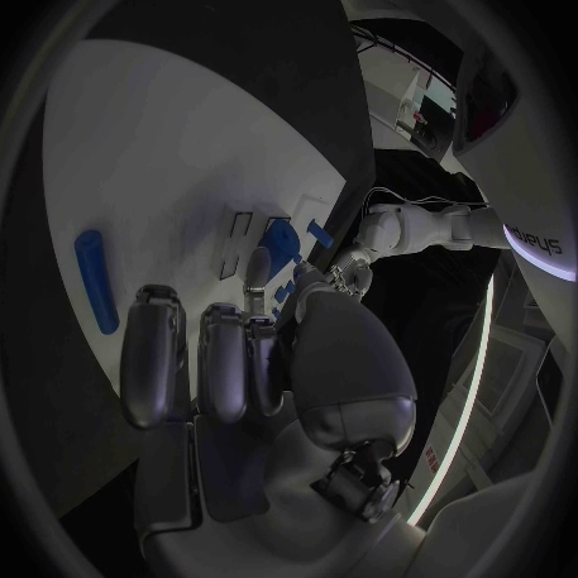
The actual distance between the spot at (375, 127) and the spot at (187, 275) is close to 169cm.
Looking through the camera, the spot at (399, 173) is about 100cm away.
The spot at (330, 147) sits 20cm from the camera.
A string stretched from the spot at (330, 147) to the spot at (273, 118) would measure 12cm.
The z-distance from the camera to the spot at (375, 127) is 111cm.
Comparing the spot at (387, 153) with the spot at (187, 275), the object at greater depth is the spot at (387, 153).
From the look of it, the spot at (163, 214) is 8cm from the camera.
The estimated depth of the spot at (273, 118) from the camera is 10cm.
